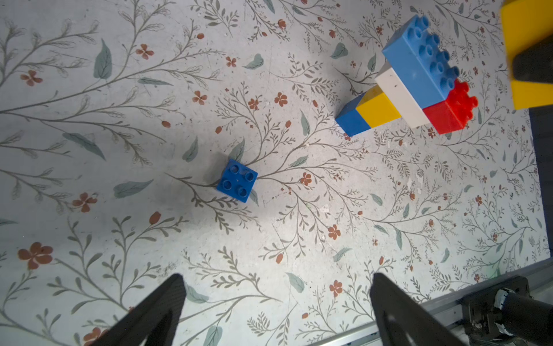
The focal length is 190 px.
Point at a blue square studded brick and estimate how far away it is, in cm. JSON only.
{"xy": [239, 177], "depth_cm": 19.1}
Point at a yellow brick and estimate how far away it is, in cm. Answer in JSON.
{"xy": [375, 107], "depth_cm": 20.8}
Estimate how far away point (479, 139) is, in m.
0.381
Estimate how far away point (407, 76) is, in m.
0.165
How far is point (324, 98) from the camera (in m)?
0.259
